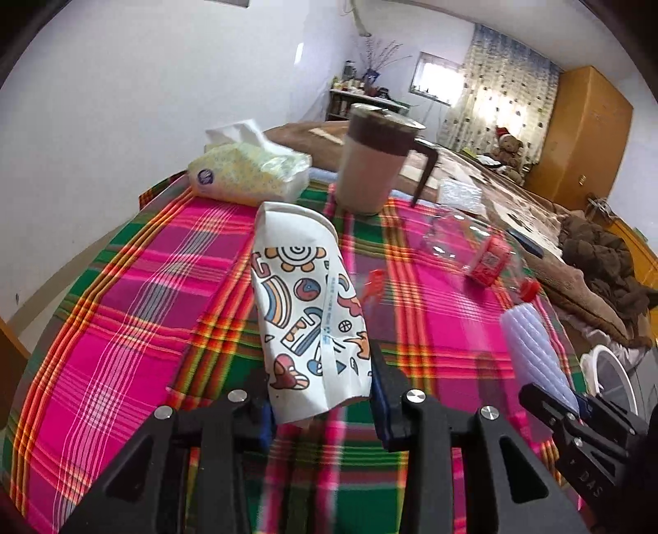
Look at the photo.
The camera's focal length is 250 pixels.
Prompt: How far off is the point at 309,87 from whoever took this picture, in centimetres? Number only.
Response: 159.5

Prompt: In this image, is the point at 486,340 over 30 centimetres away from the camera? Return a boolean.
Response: false

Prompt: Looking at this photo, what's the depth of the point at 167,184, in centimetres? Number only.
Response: 32.7

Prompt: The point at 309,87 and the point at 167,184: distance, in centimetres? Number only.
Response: 191.9

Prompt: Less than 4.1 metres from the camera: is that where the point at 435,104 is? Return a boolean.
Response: true

